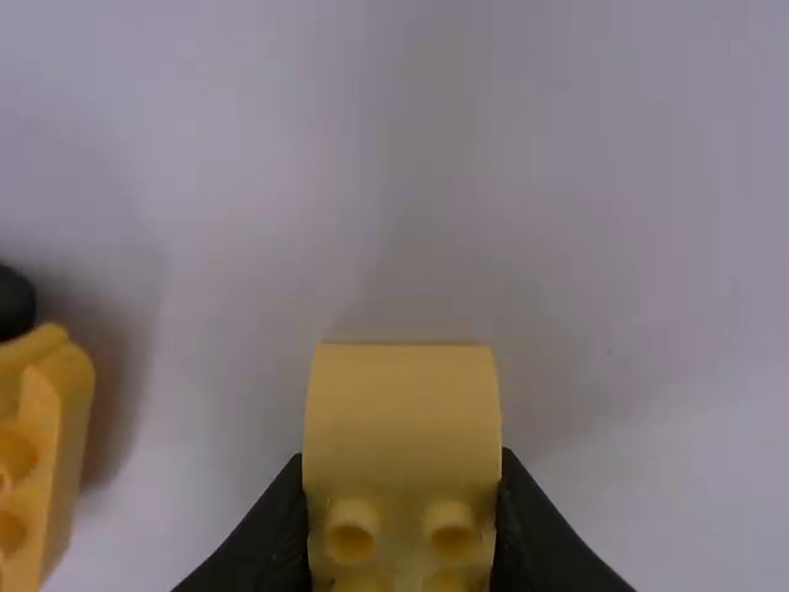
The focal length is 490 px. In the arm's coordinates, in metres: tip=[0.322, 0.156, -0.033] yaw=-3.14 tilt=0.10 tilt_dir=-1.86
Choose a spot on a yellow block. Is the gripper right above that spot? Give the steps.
Yellow block: pixel (404, 412)
Where the gripper would land: (399, 479)
Gap right in the picture ≈ 0.000 m
Gap up in the picture ≈ 0.023 m
Picture right, in the arm's axes = (cos(yaw), sin(yaw)) = (cos(-3.14), sin(-3.14)) = (-1.000, -0.002)
Picture up, in the arm's axes = (-sin(yaw), cos(yaw)) = (0.002, -1.000)
Move = gap right × picture right + gap up × picture up = 0.000 × (-1.000, -0.002) + 0.023 × (0.002, -1.000) = (0.000, -0.023) m
Target = tip + move = (0.322, 0.156) + (0.000, -0.023) = (0.322, 0.133) m
Length of the move = √(0.000² + (-0.023)²) = 0.023 m
Lined up (within 0.02 m)? 0.023 ≥ 0.02, so no
